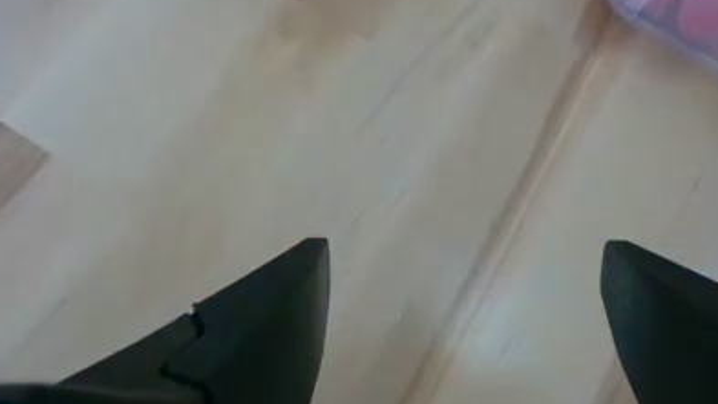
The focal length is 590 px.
Distance of the spot at pixel (280, 147) from the lens? Answer in a sentence.
Looking through the camera, the spot at pixel (280, 147) is about 21.1 centimeters away.
Distance of the spot at pixel (525, 403) from camera < 13 centimeters? Answer yes or no.
no
Looking at this photo, what's the depth of the spot at pixel (536, 297)? Answer in a sentence.
Along the camera's viewing axis, the spot at pixel (536, 297) is 20.2 centimeters out.
Estimate how far from the lens the spot at pixel (81, 240) is. Answer in a sentence.
The range from the camera to the spot at pixel (81, 240) is 20.0 centimeters.
For the log: distance between the spot at pixel (81, 240) and the spot at pixel (271, 112)? Answer in a sentence.
In the real scene, the spot at pixel (81, 240) and the spot at pixel (271, 112) are separated by 7.4 centimeters, point to point.
how far away is the spot at pixel (271, 112) from the camera in this shot
Answer in a sentence.
In camera coordinates, the spot at pixel (271, 112) has a depth of 21.3 centimeters.
Camera-to-spot at pixel (428, 42) range? Answer in a sentence.
In camera coordinates, the spot at pixel (428, 42) has a depth of 22.3 centimeters.
